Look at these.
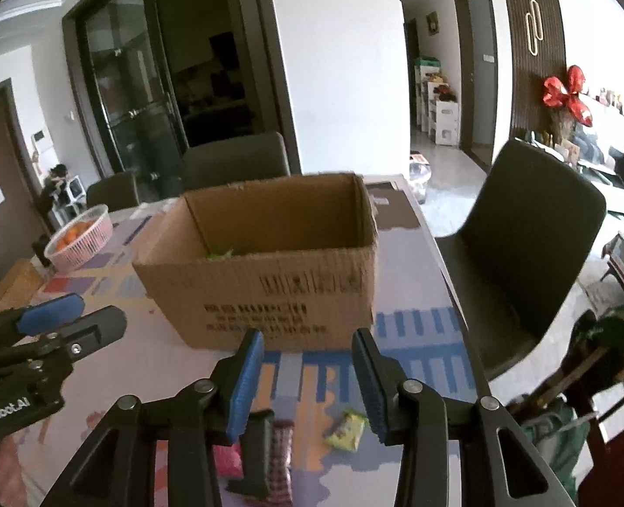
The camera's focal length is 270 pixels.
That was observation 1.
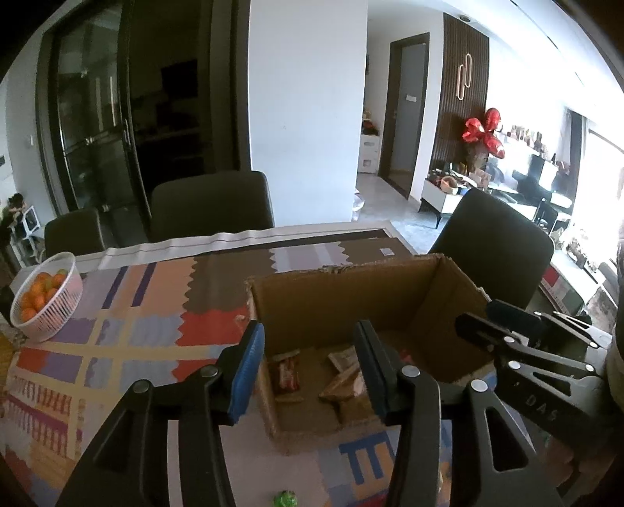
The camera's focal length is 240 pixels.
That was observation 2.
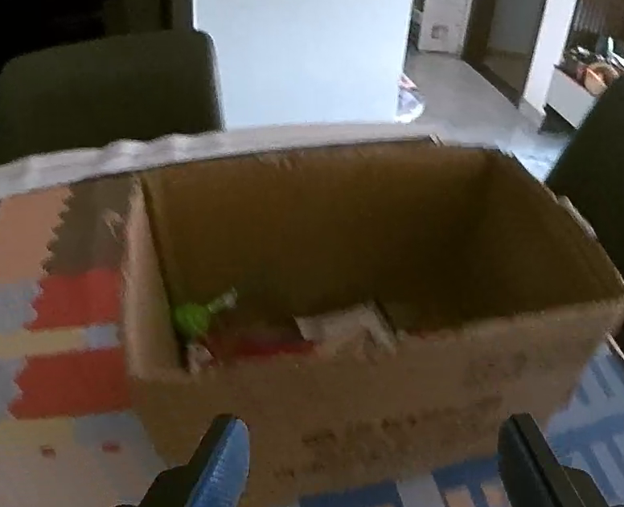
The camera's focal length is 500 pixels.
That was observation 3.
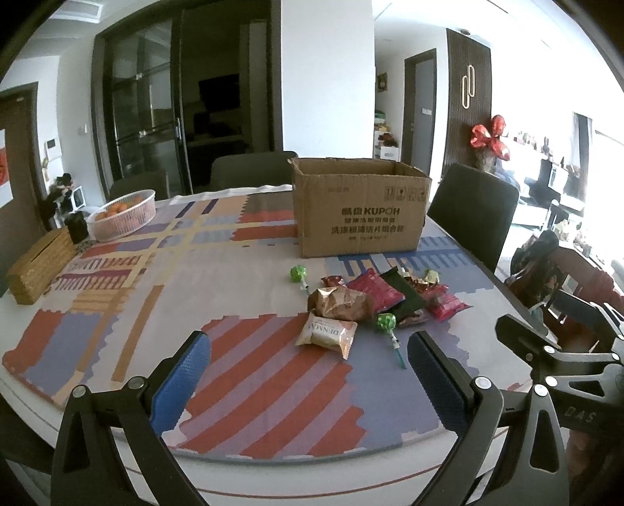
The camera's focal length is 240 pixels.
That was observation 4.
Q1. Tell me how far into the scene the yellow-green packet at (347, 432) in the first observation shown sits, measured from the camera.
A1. Estimated at 20.7 cm.

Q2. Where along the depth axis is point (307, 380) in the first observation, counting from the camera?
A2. I'd say 27.1 cm.

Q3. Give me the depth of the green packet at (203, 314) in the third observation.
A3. About 32.8 cm.

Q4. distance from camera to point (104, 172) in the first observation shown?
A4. Looks like 155.0 cm.

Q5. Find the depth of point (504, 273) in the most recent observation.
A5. Its depth is about 159.0 cm.

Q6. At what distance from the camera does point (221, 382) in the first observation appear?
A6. Approximately 7.9 cm.

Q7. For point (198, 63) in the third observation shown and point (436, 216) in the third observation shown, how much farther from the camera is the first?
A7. It's 36.5 cm farther away.

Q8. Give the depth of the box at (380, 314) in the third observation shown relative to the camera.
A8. It's 35.8 cm away.

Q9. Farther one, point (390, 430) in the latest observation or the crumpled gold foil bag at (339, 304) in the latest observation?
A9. Farther: the crumpled gold foil bag at (339, 304) in the latest observation

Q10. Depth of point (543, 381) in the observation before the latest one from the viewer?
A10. Around 22.8 cm.

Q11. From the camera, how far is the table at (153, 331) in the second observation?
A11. About 33.1 cm.

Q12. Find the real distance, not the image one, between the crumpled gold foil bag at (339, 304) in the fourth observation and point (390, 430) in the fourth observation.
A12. Best guess: 15.0 cm.

